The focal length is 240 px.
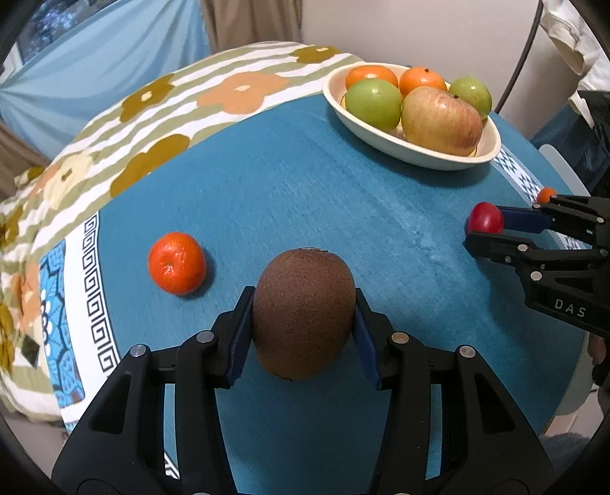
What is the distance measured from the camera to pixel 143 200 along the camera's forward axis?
0.598 feet

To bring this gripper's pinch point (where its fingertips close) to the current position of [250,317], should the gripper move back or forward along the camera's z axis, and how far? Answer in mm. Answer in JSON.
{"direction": "back", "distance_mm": 33}

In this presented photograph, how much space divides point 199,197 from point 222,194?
0.067 feet

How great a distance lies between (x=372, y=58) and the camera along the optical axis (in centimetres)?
80.9

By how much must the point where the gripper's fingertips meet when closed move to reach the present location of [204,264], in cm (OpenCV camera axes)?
(-6.0, -1.6, 0.4)

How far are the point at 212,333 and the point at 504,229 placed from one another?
0.658ft

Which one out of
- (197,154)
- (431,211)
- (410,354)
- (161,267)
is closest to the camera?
(410,354)

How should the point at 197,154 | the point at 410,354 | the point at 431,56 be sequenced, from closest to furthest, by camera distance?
the point at 410,354 < the point at 197,154 < the point at 431,56

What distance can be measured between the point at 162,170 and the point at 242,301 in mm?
181

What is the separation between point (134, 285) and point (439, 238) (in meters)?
0.230

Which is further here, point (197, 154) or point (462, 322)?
point (197, 154)

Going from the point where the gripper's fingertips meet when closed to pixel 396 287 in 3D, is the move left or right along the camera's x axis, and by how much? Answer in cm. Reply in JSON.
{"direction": "right", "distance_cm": 5.8}

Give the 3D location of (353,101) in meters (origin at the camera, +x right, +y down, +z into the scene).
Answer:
(0.042, -0.110, 0.169)

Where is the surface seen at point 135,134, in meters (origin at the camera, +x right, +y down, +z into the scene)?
(-0.529, -0.312, 0.554)

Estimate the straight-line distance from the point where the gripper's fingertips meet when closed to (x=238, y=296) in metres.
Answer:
0.040

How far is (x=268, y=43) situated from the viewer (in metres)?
0.881

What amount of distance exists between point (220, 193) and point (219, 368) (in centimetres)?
14.3

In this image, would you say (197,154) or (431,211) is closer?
(431,211)

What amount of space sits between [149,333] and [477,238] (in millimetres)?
232

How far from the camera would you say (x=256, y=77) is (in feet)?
2.136

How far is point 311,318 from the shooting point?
89 millimetres

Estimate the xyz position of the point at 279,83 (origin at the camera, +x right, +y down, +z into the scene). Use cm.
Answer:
(-7.4, -46.8, 62.5)

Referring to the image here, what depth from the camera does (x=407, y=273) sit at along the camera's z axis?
0.139 metres

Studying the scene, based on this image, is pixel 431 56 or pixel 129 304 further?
pixel 431 56

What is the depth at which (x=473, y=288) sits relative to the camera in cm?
13.0

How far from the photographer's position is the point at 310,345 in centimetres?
8.7

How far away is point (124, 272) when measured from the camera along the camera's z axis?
0.146 m
